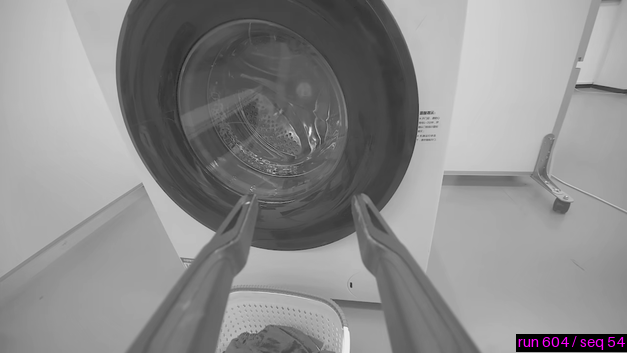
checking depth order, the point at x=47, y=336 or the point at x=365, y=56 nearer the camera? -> The point at x=365, y=56
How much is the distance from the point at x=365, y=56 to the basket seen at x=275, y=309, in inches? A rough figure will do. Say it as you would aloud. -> Nineteen inches
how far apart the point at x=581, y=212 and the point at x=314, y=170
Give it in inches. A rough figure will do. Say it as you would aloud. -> Forty-two inches
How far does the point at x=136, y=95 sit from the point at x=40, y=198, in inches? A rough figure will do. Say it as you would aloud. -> Thirty-two inches
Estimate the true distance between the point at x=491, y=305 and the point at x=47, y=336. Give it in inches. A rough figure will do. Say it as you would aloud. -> Forty-six inches
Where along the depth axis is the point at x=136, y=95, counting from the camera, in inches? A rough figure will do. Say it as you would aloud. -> Sixteen inches
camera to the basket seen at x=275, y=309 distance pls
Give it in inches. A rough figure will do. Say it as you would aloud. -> Twenty inches
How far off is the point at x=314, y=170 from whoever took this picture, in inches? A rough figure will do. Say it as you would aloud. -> Eighteen inches
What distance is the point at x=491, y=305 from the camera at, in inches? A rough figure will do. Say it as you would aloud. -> Twenty-three inches
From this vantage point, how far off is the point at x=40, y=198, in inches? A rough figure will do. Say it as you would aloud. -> Thirty-two inches
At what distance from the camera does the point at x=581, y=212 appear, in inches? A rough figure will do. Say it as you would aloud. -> Thirty-three inches
